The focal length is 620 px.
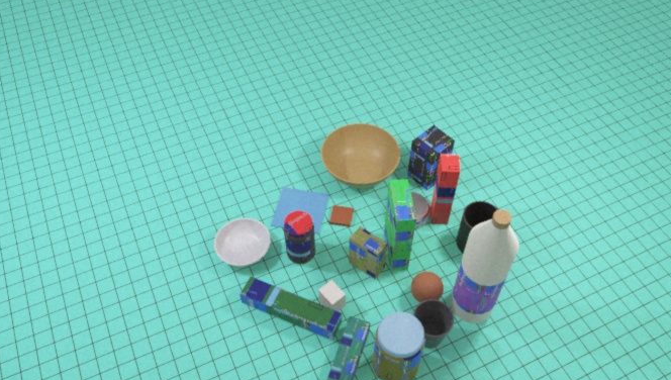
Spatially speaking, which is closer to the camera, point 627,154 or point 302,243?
point 302,243

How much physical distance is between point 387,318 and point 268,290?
0.276 m

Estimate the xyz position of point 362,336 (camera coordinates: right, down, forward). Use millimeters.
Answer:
(51, 279, 1187)

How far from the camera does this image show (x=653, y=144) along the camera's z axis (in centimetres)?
152.9

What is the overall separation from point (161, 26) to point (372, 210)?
88.4 cm

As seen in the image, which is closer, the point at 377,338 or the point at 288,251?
the point at 377,338

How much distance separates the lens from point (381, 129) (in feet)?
4.845

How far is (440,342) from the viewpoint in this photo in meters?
1.185

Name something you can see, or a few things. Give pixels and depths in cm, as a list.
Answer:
- box (291, 307): 122.3 cm
- block (331, 296): 122.4 cm

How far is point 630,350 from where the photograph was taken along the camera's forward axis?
120.2 cm

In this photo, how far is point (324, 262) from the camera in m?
1.330

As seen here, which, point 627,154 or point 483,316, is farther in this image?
point 627,154

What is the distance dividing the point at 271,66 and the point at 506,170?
2.283 ft

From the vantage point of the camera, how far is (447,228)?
138.0 centimetres

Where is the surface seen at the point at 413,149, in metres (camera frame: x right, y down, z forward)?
(0.176, -0.092, 1.389)

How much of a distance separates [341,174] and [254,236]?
10.17 inches

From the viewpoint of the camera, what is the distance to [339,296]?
122.4 cm

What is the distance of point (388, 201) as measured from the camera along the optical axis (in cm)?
125.5
